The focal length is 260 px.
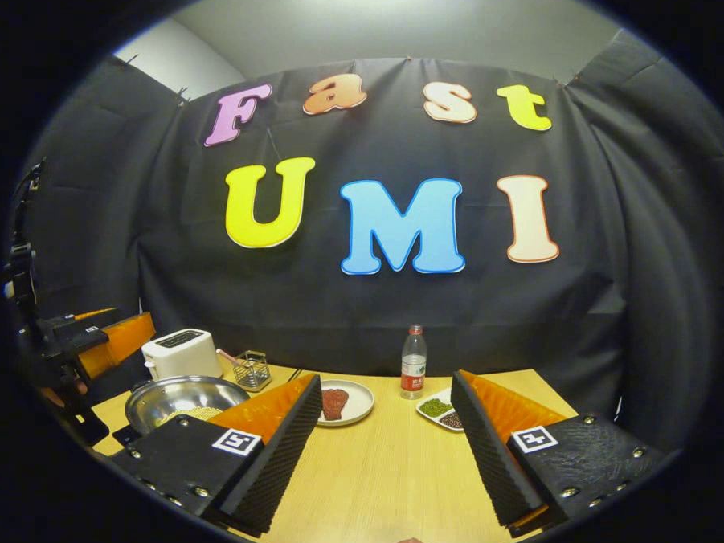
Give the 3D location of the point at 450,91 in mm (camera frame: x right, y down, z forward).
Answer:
(289, -718, 650)

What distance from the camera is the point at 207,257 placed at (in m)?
0.779

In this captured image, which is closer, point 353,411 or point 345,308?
point 353,411

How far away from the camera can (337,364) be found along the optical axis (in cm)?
72.1

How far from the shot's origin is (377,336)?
70.0 cm

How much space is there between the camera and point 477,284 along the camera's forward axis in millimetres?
644

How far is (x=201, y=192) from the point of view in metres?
0.783

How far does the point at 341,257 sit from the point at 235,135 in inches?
27.27

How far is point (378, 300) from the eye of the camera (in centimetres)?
69.8

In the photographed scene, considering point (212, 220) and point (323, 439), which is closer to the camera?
point (323, 439)

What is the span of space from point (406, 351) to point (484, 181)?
0.567 metres

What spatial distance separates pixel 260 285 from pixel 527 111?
3.673 ft

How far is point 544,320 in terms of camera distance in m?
0.591

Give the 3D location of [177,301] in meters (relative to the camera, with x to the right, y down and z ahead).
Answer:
(-0.702, 0.127, 0.791)

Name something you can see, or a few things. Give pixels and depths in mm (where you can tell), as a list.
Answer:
- toaster (179,352): 477 mm
- wooden worktop (390,474)
- water bottle (414,363)

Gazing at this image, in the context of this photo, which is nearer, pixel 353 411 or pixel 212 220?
pixel 353 411

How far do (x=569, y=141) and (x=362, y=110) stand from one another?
28.02 inches

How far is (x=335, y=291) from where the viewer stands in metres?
0.716
